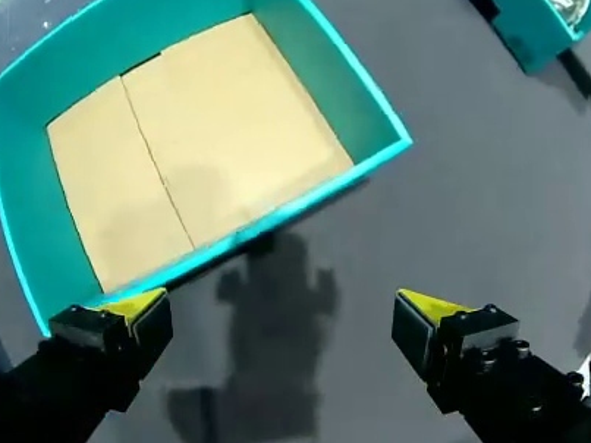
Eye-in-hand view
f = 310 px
Judging from the image, how far is the surface at (128, 182) from the surface at (499, 231)?
A. 96 centimetres
B. 15 centimetres
C. 27 centimetres
D. 51 centimetres
D. 51 centimetres
How far away from the viewer does the surface at (354, 299) sit?
A. 70 centimetres
B. 37 centimetres
B. 37 centimetres
If you measured straight from the surface at (166, 368) to the surface at (216, 69) with a ruler, what would you get?
A. 10 centimetres
B. 39 centimetres
C. 5 centimetres
D. 20 centimetres
B. 39 centimetres
Where along the depth axis is the surface at (499, 231), counting from the camera?
A. 39 centimetres
B. 22 centimetres
C. 68 centimetres
A. 39 centimetres
Given the surface at (112, 28) and the surface at (216, 69), return the one farther from the camera.
A. the surface at (216, 69)
B. the surface at (112, 28)
A. the surface at (216, 69)
